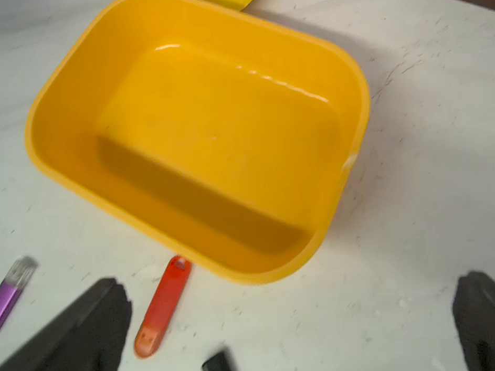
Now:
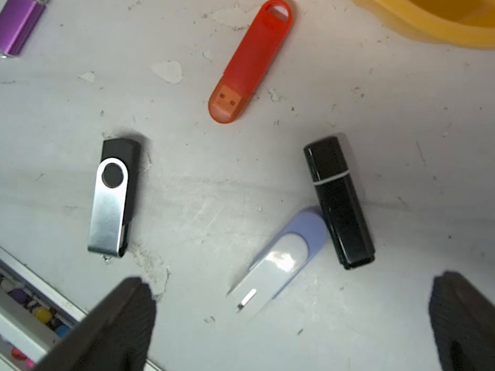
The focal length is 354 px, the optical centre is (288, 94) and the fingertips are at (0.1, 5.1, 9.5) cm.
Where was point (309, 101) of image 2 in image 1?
[205, 325]
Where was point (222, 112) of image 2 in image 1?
[144, 348]
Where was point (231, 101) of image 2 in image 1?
[150, 338]
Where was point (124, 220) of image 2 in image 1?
out of view
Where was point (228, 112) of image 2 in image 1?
[148, 347]
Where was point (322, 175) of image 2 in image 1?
out of view
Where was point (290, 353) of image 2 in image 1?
out of view
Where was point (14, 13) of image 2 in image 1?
[0, 299]
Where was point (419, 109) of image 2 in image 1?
[278, 316]
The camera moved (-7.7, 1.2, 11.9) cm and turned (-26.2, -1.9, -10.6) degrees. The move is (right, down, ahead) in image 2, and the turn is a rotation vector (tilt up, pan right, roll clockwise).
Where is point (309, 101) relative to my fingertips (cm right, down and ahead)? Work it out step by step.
Same point in image 1: (205, 325)
Lens distortion: small
With the camera's turn undone = (205, 325) rotated by (26.2, 1.9, 10.6) degrees = (208, 123)
Disparity in x = 208 - 309 = -101 px
Pixels from centre = 208 - 288 = -80 px
Depth = (focal length * move right - pixels from centre * move ahead) / disparity = (354 * (-7.7) - (-80) * 11.9) / (-101) = (-2725.8 - (-952)) / (-101) = -1773.8 / (-101) = 17.6 cm
Right of the camera = (x - centre x) * depth / focal length = (309 - 288) * 17.6 / 354 = 1.0 cm
Down from the camera = (y - centre y) * depth / focal length = (101 - 94) * 17.6 / 354 = 0.3 cm
Offset = (right, down, depth) - fingertips = (1.0, 0.3, 17.6) - (0.1, 5.1, 9.5) = (0.9, -4.8, 8.1) cm
Between the fingers? no
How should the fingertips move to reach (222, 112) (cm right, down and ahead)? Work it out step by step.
Same point in image 1: (144, 348)
Lens distortion: small
With the camera's turn undone = (144, 348) rotated by (26.2, 1.9, 10.6) degrees = (157, 129)
Disparity in x = 157 - 222 = -65 px
Pixels from centre = 157 - 288 = -131 px
Depth = (focal length * move right - pixels from centre * move ahead) / disparity = (354 * (-7.7) - (-131) * 11.9) / (-65) = (-2725.8 - (-1558.9)) / (-65) = -1166.9 / (-65) = 18.0 cm
Right of the camera = (x - centre x) * depth / focal length = (222 - 288) * 18.0 / 354 = -3.4 cm
Down from the camera = (y - centre y) * depth / focal length = (112 - 94) * 18.0 / 354 = 0.9 cm
Offset = (right, down, depth) - fingertips = (-3.4, 0.9, 18.0) - (0.1, 5.1, 9.5) = (-3.5, -4.2, 8.5) cm
Between the fingers? no
